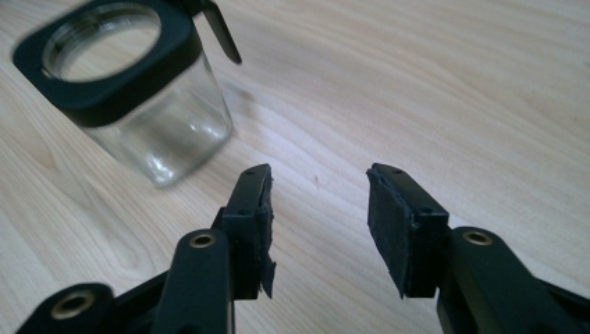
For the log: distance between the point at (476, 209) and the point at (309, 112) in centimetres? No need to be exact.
12 centimetres
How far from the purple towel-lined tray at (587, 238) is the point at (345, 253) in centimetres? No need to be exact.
not in the image
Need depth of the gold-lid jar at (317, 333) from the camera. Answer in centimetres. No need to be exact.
no gold-lid jar in view
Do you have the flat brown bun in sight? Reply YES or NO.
NO
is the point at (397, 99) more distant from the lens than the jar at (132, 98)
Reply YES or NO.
YES
